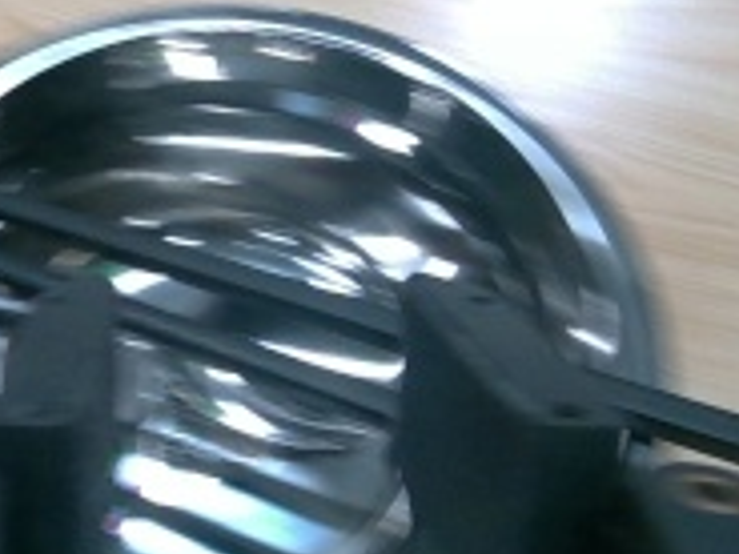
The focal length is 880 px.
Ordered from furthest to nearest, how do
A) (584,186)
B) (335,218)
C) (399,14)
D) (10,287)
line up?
(399,14) → (335,218) → (584,186) → (10,287)

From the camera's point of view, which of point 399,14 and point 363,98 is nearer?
point 363,98

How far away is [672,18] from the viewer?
0.28 m

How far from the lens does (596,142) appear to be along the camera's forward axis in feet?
0.79

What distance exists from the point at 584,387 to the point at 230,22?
0.12m

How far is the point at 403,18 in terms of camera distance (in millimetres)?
260

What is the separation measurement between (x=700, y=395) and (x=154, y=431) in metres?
0.12

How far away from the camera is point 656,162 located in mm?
240

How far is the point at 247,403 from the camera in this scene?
168 millimetres

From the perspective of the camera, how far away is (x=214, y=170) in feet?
0.60

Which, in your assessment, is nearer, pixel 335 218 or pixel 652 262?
pixel 335 218

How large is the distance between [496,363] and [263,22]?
11.2 centimetres

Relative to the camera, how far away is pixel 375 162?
7.18 inches

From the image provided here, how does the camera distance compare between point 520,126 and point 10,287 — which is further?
point 520,126

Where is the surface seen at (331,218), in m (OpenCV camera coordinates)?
(-0.009, -0.012, 0.185)

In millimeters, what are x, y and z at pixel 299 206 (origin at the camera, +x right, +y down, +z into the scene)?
(-15, -15, 185)

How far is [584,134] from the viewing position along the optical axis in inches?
9.57

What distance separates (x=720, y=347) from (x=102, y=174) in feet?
0.46

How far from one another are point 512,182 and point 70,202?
0.284 feet

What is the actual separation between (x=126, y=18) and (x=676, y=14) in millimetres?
172

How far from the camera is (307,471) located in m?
0.17

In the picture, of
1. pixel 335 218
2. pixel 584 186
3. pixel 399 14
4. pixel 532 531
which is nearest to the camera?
pixel 532 531

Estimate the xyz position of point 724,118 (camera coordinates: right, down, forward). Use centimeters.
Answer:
(9.0, -4.1, 25.3)
